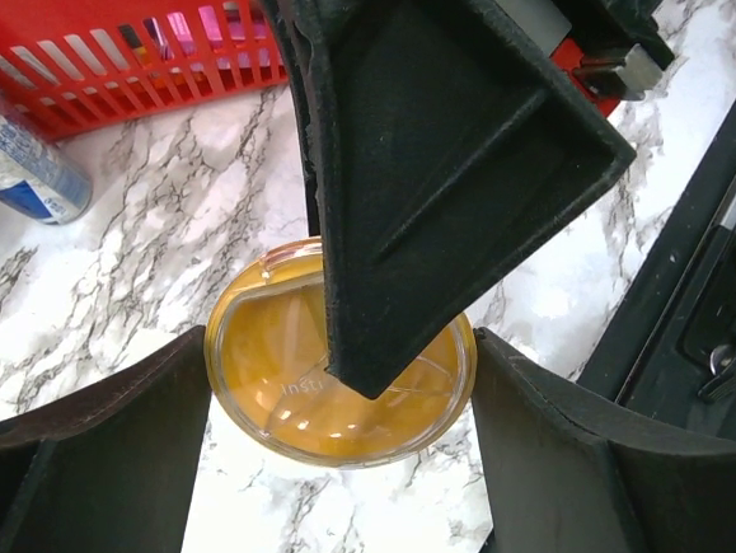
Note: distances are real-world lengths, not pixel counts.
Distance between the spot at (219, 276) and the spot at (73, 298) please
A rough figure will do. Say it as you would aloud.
one hundred five millimetres
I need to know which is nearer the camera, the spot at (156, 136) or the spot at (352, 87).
the spot at (352, 87)
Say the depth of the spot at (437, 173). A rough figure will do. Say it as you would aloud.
one hundred five millimetres
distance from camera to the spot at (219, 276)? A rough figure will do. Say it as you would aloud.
three hundred sixty-one millimetres
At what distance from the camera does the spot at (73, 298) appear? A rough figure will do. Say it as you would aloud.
three hundred fifty-three millimetres
